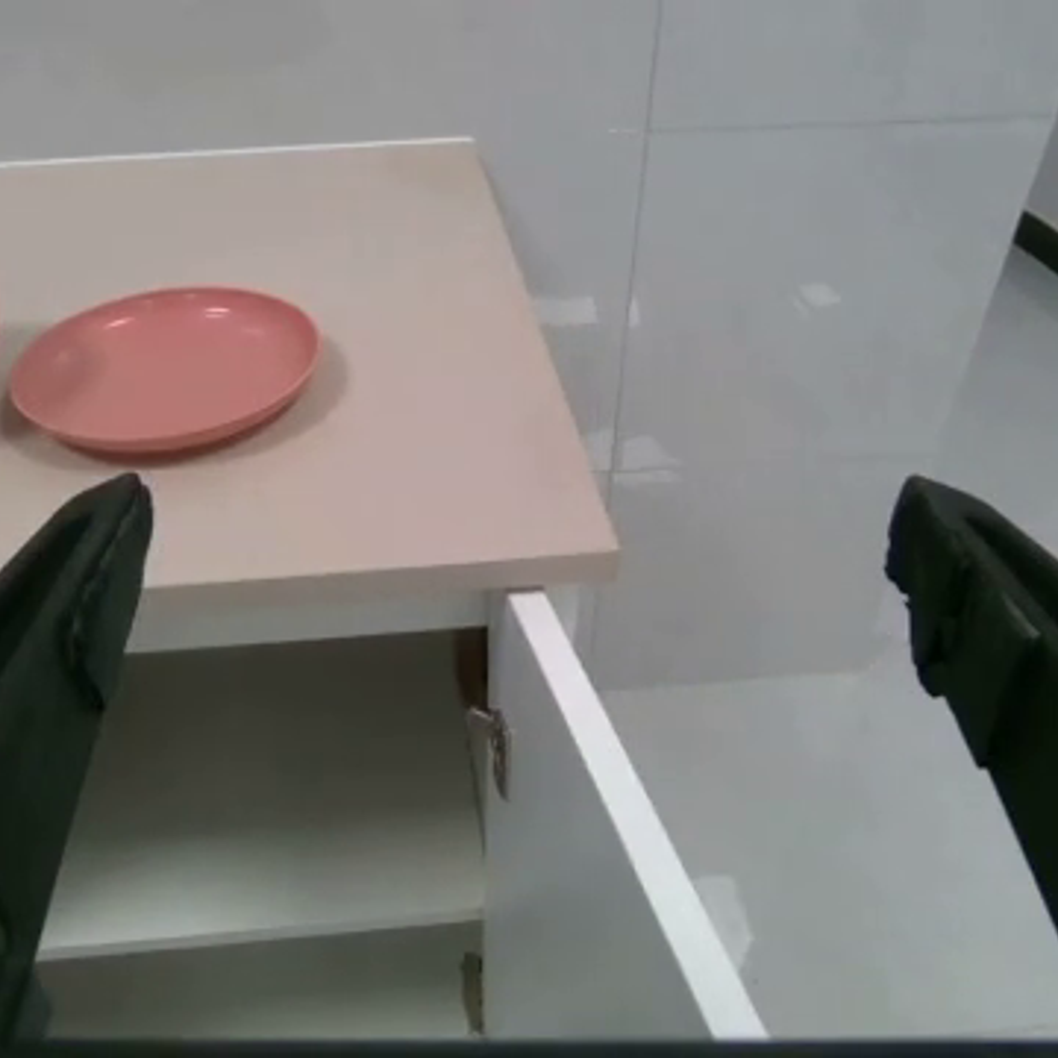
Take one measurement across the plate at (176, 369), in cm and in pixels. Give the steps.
Real size ≈ 16.6 cm
Edge pixels: (9, 386), (319, 355)
Size in pixels = sqrt((319 - 9)^2 + (386 - 355)^2) = 312 px
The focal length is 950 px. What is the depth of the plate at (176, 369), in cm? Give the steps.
Depth = focal length * real size / size in pixels = 950 * 16.6 / 312 = 50.5 cm
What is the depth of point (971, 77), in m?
0.873
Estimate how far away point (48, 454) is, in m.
0.492
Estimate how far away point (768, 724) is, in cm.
119.5
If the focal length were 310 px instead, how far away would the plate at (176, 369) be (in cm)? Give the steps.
Depth = focal length * real size / size in pixels = 310 * 16.6 / 312 = 16.5 cm
